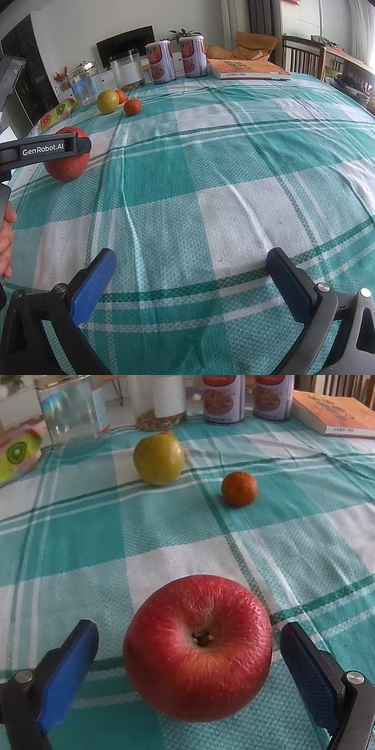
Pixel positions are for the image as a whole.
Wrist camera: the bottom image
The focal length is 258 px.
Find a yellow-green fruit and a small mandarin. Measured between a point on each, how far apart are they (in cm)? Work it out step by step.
Yellow-green fruit: at (158, 458), depth ≈ 22.1 cm
Small mandarin: at (239, 487), depth ≈ 20.7 cm
Gap across the image ≈ 7.6 cm
Depth gap = 22.1 − 20.7 = 1.4 cm
Distance = √(gap across the image² + depth gap²) = √(7.6² + 1.4²) = 7.7 cm
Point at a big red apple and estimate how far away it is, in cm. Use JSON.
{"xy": [197, 649], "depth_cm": 9.1}
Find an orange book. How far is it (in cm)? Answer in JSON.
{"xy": [343, 413], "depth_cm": 33.8}
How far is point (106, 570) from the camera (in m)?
0.184
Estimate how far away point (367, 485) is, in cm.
24.1
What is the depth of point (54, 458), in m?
0.313
